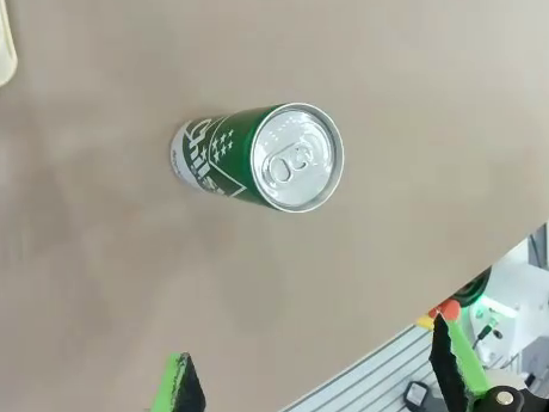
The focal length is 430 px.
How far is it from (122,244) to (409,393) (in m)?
0.583

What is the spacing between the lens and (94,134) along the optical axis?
0.916 feet

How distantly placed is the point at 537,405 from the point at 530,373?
3.012 m

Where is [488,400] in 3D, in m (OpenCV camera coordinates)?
(0.057, 0.051, 0.097)

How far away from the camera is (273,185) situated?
0.657 ft

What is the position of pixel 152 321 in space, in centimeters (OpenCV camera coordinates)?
(-9.5, 8.8, 31.6)

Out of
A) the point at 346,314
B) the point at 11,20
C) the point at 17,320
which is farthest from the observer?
the point at 346,314

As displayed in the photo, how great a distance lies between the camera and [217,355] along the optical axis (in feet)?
1.140

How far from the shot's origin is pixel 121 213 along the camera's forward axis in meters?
0.296

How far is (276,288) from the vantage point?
1.203 ft

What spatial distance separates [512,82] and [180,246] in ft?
1.527

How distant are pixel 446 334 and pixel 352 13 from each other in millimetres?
316

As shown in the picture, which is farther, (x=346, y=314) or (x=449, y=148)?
(x=449, y=148)

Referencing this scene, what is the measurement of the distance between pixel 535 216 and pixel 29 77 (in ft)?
2.126

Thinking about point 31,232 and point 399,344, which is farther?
point 399,344

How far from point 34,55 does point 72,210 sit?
11.1cm

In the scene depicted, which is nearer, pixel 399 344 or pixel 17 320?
pixel 17 320

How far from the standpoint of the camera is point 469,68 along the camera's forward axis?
45.1 centimetres

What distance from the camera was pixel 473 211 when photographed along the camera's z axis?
0.486 metres

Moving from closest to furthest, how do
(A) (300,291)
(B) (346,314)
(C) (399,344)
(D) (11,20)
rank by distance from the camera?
(D) (11,20)
(A) (300,291)
(B) (346,314)
(C) (399,344)

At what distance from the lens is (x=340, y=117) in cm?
37.3

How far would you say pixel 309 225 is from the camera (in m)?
0.374

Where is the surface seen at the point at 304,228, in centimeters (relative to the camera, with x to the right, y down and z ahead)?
(2.6, 1.9, 37.2)
